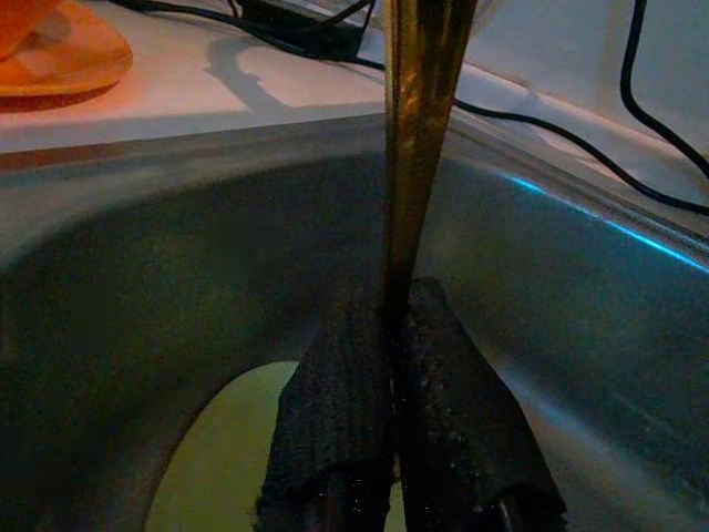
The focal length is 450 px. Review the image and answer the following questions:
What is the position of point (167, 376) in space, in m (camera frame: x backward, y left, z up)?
(-0.234, 0.098, -0.059)

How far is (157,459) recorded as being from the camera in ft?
0.779

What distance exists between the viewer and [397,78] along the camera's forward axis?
0.204 feet

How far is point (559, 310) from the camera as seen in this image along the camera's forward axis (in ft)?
1.040

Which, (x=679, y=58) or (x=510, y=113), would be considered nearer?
(x=679, y=58)

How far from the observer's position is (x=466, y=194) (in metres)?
0.322

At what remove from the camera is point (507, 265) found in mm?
326

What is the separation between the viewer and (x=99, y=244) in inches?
6.71

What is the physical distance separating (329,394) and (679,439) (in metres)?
0.334

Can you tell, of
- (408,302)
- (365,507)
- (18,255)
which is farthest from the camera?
(18,255)

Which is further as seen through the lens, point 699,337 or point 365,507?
point 699,337

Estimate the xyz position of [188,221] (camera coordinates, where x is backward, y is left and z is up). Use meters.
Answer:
(-0.206, 0.076, 0.020)

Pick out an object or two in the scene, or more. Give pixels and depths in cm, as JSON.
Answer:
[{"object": "thin brass-coloured utensil", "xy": [421, 112], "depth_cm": 6.5}]

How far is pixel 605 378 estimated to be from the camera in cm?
31.2

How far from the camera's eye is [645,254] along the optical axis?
11.07 inches

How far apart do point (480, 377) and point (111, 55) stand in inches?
11.68

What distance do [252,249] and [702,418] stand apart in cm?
30.1

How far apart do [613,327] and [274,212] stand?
0.782ft
